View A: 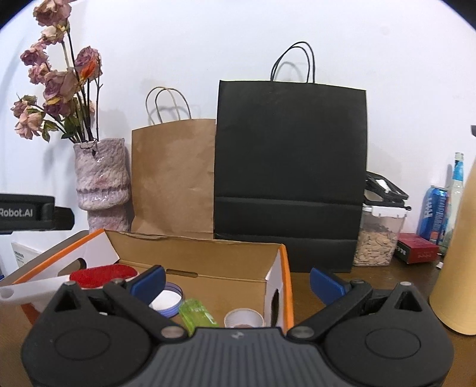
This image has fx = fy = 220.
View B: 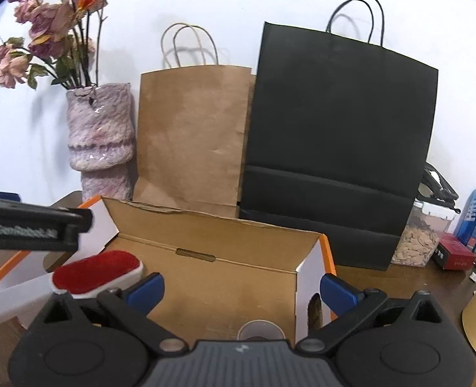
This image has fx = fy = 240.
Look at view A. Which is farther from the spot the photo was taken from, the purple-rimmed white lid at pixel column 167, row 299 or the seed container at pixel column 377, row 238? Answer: The seed container.
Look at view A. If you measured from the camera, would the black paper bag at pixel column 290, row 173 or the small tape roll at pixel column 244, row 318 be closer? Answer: The small tape roll.
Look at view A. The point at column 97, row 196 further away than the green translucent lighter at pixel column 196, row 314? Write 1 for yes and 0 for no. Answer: 1
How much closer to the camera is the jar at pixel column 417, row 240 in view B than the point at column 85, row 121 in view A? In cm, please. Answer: 5.4 cm.
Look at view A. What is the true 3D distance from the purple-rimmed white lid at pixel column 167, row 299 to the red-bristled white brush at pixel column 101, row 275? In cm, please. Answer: 9.9 cm.
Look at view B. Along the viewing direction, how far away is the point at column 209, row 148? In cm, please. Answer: 35.6 cm.
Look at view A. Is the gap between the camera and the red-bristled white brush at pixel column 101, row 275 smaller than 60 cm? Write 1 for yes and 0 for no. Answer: 1
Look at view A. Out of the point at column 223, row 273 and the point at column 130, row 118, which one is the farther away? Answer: The point at column 130, row 118.
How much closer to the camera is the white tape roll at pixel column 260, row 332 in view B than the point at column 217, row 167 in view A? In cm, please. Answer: 15.9 cm.
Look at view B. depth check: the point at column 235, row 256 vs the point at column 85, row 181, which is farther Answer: The point at column 85, row 181.
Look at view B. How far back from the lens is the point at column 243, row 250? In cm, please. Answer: 31.1 cm.
